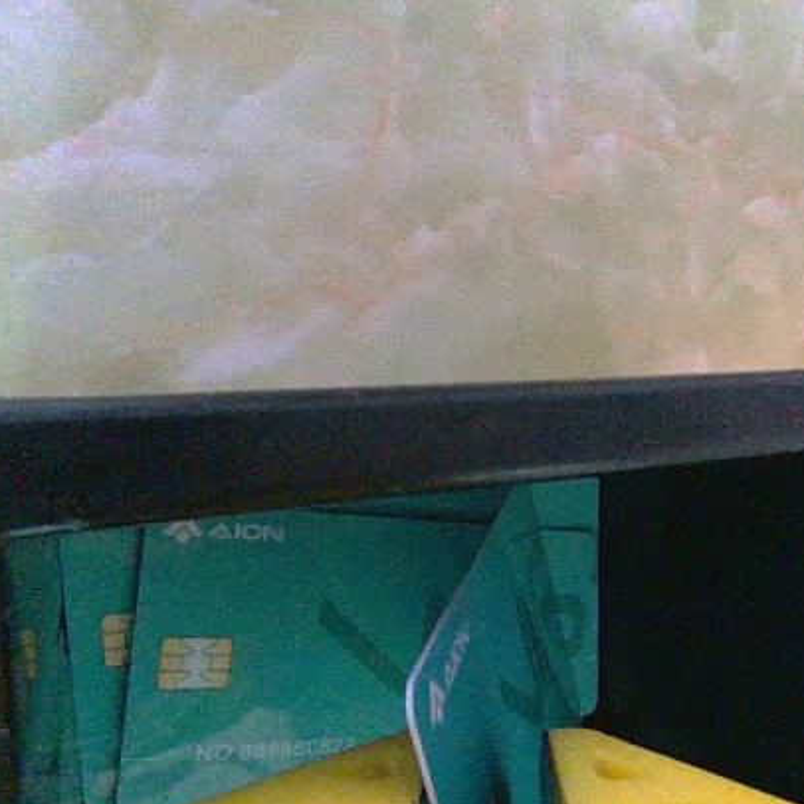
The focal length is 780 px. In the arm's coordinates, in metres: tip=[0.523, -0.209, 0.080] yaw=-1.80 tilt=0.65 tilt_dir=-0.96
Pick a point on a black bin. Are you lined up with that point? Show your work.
Black bin: at (753, 595)
Where the gripper would land, going straight down: (373, 631)
Gap right in the image ~ 0.052 m
Gap up in the image ~ 0.009 m
Image right, in the arm's axes = (cos(yaw), sin(yaw)) = (cos(-1.80), sin(-1.80)) = (-0.227, -0.974)
Image up, in the arm's axes = (-sin(yaw), cos(yaw)) = (0.974, -0.227)
Move = gap right * image right + gap up * image up = 0.052 * (-0.227, -0.974) + 0.009 * (0.974, -0.227) = (-0.003, -0.053) m
Target = tip + move = (0.523, -0.209) + (-0.003, -0.053) = (0.520, -0.262) m
Distance to move = sqrt((-0.003)**2 + (-0.053)**2) = 0.053 m
Lined up (within 0.02 m)? 0.053 >= 0.02, so no
